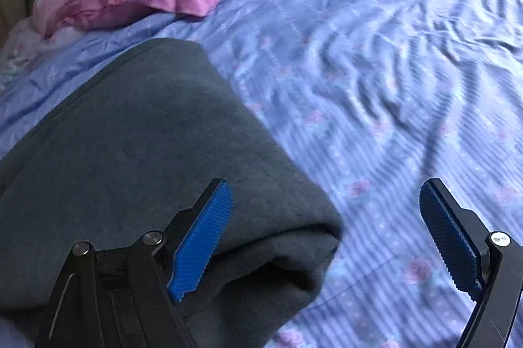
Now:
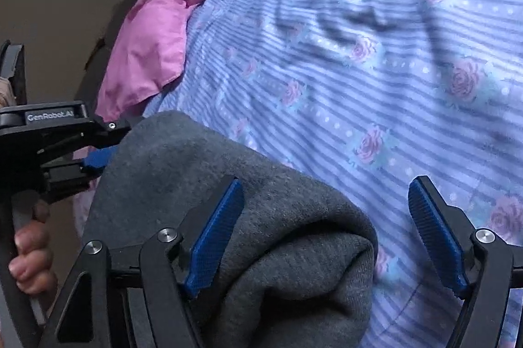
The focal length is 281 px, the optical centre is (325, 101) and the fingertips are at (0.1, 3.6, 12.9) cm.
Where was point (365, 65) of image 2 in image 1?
[377, 138]
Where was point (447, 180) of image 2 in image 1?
[396, 233]
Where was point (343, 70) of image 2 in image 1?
[361, 131]
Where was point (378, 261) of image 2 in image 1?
[333, 259]
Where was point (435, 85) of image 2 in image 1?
[415, 181]
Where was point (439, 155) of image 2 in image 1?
[397, 218]
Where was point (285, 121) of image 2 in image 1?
[301, 134]
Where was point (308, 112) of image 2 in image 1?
[323, 141]
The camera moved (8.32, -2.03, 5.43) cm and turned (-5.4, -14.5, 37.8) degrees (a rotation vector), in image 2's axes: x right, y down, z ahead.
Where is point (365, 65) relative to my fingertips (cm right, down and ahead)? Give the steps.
Same point in image 1: (377, 138)
Lens distortion: small
With the camera's turn undone = (377, 138) rotated by (5.4, 14.5, -37.8) degrees = (455, 48)
Disparity in x = 455 - 365 = 90 px
Pixels from centre = 455 - 325 = 130 px
Depth = (focal length * move right - pixels from centre * move ahead) / disparity = (281 * 8.32 - 130 * 5.43) / 90 = (2337.92 - 705.9) / 90 = 1632.02 / 90 = 18.1 cm
Right of the camera = (x - centre x) * depth / focal length = (365 - 325) * 18.1 / 281 = 2.6 cm
Down from the camera = (y - centre y) * depth / focal length = (65 - 101) * 18.1 / 281 = -2.3 cm
Offset = (right, down, depth) - fingertips = (2.6, -2.3, 18.1) - (0.1, 3.6, 12.9) = (2.5, -5.9, 5.2) cm
Between the fingers? no
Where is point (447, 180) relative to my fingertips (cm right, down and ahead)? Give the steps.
Same point in image 1: (396, 233)
Lens distortion: too large to triangulate
Estimated depth ~ 11.2 cm
Right of the camera ~ 5.4 cm
Down from the camera ~ 3.5 cm
Offset = (right, down, depth) - fingertips = (5.4, 3.5, 11.2) - (0.1, 3.6, 12.9) = (5.3, -0.1, -1.7) cm
Between the fingers? no
